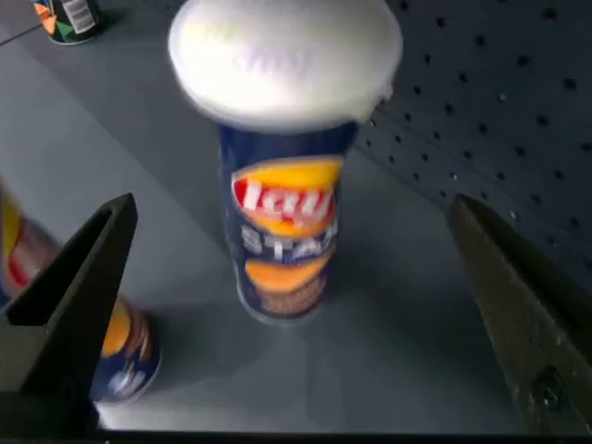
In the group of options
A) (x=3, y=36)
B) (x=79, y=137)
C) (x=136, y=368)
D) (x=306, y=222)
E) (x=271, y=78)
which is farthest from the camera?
(x=3, y=36)

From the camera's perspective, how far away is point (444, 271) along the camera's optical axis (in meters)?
0.311

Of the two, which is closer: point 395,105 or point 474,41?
point 474,41

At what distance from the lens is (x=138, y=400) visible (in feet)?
0.844

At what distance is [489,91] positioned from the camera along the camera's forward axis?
0.254 m

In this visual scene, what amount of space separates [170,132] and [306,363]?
25.0 cm

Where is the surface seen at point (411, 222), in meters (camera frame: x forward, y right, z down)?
(0.332, 0.090, 0.001)

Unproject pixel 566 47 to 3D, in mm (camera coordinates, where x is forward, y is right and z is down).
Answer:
(214, 132, -86)

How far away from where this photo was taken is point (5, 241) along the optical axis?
0.382ft

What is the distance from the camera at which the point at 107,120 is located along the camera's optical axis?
0.397 metres

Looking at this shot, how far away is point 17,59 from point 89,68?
95mm

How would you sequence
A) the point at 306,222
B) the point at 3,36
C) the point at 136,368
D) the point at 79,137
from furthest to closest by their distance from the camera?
1. the point at 3,36
2. the point at 79,137
3. the point at 136,368
4. the point at 306,222

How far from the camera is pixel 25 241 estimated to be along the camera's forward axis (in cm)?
12.8

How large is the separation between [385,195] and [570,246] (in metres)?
0.127

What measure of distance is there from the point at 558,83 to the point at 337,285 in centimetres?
17.7

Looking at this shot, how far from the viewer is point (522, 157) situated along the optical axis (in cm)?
26.4

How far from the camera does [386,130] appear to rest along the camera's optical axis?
0.328 meters

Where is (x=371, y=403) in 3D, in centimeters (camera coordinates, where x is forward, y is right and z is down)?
(26.1, 4.7, 11.5)

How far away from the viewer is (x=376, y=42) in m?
0.117

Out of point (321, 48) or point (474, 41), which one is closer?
point (321, 48)

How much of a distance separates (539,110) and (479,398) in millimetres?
176

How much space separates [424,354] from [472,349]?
0.105 ft

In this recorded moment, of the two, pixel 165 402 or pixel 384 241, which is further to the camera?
pixel 384 241
